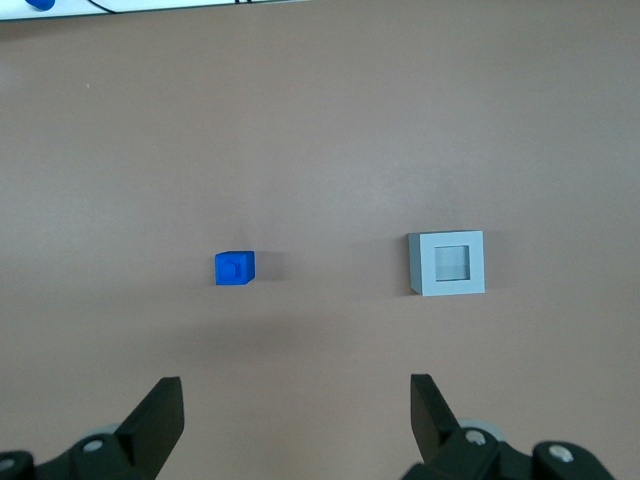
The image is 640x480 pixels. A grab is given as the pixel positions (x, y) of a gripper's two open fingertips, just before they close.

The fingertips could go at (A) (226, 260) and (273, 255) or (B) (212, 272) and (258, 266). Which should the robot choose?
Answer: B

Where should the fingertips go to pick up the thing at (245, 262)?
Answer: [[214, 248], [258, 284]]

